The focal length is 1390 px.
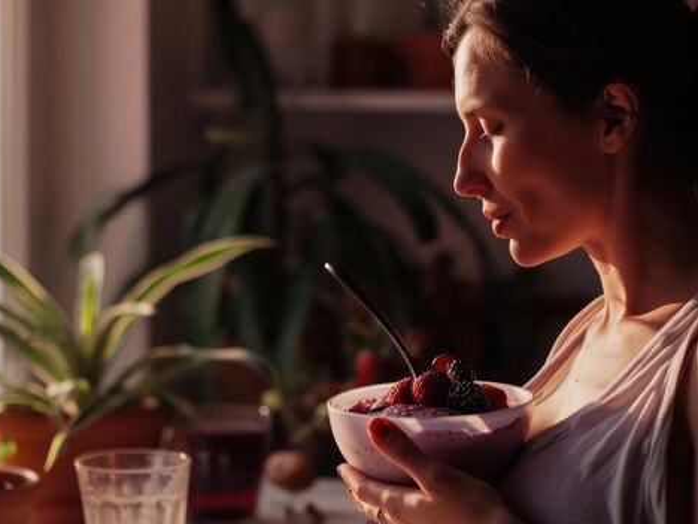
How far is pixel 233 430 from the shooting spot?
1806 millimetres

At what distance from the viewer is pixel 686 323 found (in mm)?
1041

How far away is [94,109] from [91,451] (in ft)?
2.73

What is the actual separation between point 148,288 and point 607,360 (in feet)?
2.99

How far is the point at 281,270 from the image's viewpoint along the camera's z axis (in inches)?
98.9

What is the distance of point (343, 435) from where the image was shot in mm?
1097

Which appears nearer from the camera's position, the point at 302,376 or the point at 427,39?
the point at 302,376

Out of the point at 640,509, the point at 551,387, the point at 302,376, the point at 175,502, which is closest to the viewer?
the point at 640,509

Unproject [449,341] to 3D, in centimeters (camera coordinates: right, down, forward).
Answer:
(21, 17, 296)

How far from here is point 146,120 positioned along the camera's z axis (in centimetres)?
246

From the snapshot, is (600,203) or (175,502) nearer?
(600,203)

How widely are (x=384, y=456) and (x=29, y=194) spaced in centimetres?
147

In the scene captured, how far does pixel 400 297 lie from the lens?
7.91 feet

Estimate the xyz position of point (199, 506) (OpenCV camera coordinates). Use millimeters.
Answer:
(-194, 316, 1795)

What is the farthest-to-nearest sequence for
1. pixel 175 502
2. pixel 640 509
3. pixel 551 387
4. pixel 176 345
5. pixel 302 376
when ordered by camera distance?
pixel 176 345, pixel 302 376, pixel 175 502, pixel 551 387, pixel 640 509

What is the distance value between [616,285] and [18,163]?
1.44 metres

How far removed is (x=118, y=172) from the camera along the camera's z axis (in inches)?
97.5

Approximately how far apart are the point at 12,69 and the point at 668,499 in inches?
63.6

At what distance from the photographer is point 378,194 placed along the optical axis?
3.37 metres

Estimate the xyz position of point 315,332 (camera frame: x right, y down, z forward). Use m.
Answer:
(-0.06, 0.13, 2.60)

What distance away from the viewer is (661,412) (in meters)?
1.00

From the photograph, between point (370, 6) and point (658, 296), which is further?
point (370, 6)

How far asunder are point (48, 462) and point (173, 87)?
3.71 feet
